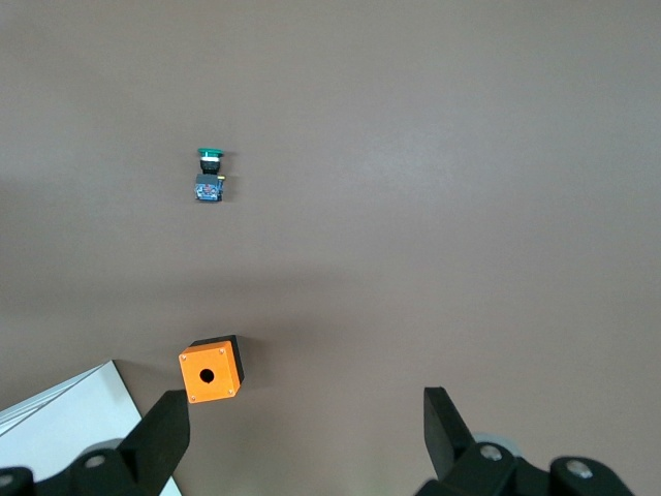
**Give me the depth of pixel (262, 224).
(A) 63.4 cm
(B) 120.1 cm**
(A)

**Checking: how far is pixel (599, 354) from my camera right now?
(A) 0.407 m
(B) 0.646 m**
(B)

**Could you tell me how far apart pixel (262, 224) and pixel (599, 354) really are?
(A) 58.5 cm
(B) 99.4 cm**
(A)

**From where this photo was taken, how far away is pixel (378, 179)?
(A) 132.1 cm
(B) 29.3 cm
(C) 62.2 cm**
(C)

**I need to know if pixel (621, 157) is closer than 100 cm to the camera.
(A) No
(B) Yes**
(B)

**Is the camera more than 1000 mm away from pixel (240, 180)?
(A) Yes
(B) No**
(B)

